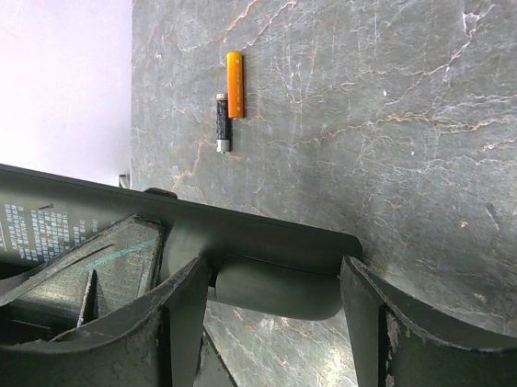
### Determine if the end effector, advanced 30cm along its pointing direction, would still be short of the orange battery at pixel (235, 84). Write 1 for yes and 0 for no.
0

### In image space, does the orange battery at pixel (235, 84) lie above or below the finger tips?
above

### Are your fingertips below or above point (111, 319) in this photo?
above

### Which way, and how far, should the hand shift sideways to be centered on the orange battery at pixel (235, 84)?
left: 2.5cm

